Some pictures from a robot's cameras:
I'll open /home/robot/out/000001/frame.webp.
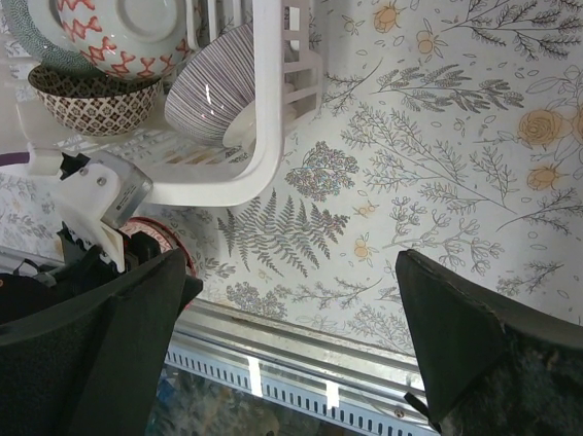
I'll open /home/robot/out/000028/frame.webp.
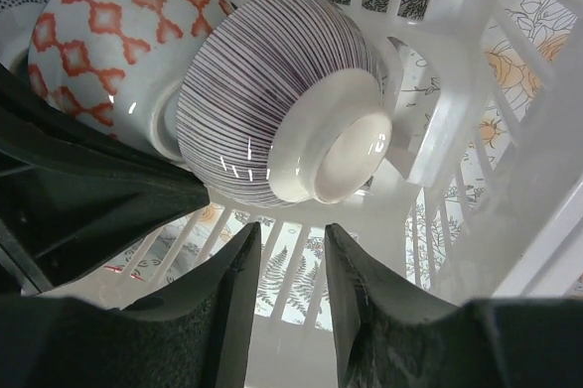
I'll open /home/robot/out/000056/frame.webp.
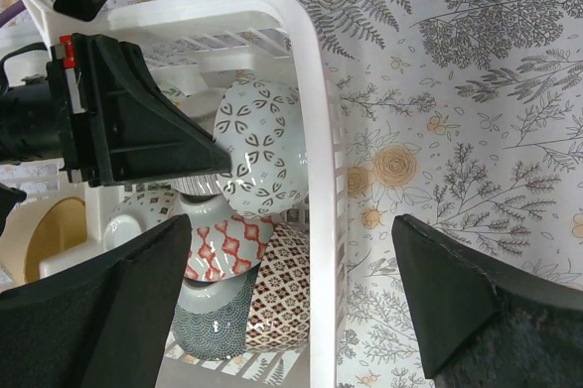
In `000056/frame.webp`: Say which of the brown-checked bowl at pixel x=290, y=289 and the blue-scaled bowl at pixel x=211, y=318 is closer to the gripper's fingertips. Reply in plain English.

The brown-checked bowl is the nearer one.

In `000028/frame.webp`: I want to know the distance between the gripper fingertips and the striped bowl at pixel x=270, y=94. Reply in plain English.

About 50 mm from the striped bowl at pixel x=270, y=94.

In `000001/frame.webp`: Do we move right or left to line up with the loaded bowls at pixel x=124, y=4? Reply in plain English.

Left for the loaded bowls at pixel x=124, y=4.

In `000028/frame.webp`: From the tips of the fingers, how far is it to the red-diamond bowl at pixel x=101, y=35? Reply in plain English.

The red-diamond bowl at pixel x=101, y=35 is 112 mm away.

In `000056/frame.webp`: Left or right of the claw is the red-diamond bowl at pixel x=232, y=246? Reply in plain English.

Left, I think.

